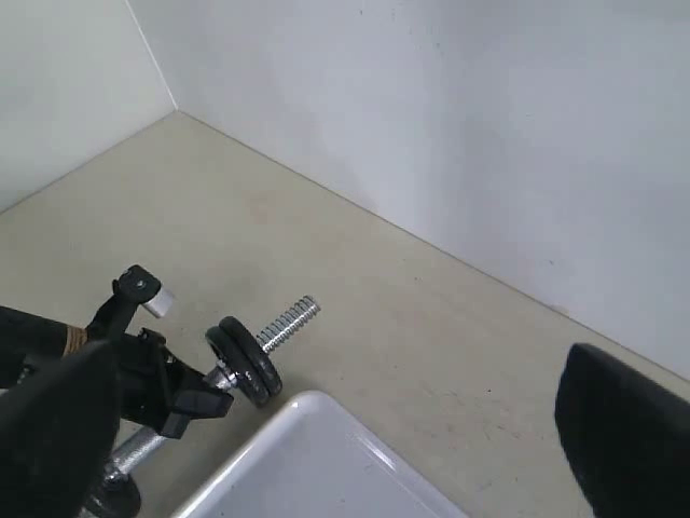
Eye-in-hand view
Query: Quick one: the spot at (391, 94) or the spot at (410, 494), which is farther out from the camera?
Result: the spot at (391, 94)
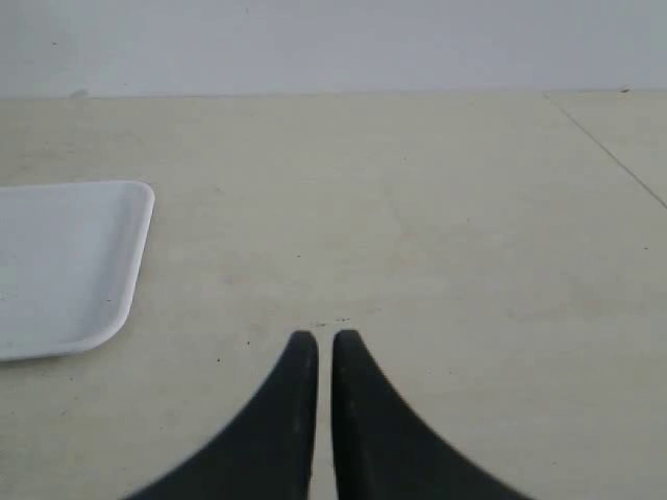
Query: Quick one: the spot at (51, 88) or the spot at (613, 398), which is farther out from the camera?
Result: the spot at (51, 88)
